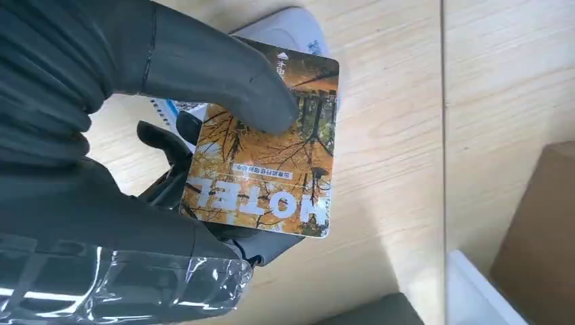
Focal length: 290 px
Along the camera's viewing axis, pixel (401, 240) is 360mm out.
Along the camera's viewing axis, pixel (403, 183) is 307mm out.
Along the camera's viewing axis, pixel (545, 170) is 315mm out.
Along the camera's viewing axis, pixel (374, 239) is 350mm out.
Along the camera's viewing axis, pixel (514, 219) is 366mm out.
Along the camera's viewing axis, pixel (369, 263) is 374mm out.
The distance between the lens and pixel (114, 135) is 218mm.
